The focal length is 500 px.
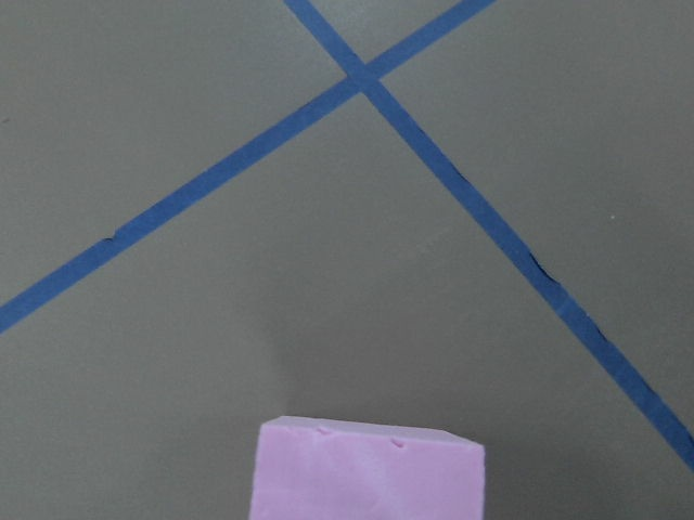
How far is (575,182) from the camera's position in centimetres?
22.8

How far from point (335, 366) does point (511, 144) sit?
12.8 cm

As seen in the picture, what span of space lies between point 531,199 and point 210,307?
0.486 feet

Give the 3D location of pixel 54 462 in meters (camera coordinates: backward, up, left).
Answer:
(-0.196, -0.078, 0.114)

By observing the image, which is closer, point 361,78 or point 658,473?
point 658,473

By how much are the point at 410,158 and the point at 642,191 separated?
106 mm

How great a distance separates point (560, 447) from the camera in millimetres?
201

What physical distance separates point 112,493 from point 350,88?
7.86 inches

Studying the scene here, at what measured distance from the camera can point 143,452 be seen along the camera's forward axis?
0.648 feet

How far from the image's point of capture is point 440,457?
14.4cm

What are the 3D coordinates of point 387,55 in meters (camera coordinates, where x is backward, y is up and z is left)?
(-0.241, 0.099, -0.019)

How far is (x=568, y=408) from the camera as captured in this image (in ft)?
0.671

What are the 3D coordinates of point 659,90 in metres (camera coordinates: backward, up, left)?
(-0.240, 0.082, -0.150)

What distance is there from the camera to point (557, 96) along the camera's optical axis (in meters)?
0.238

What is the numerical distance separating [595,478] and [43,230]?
0.824 ft

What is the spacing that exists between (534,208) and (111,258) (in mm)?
186

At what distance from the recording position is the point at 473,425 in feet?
0.664

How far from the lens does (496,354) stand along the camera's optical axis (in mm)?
209

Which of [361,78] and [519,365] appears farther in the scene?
[361,78]

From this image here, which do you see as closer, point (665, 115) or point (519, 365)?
point (519, 365)

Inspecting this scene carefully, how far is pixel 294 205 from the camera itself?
0.223 meters
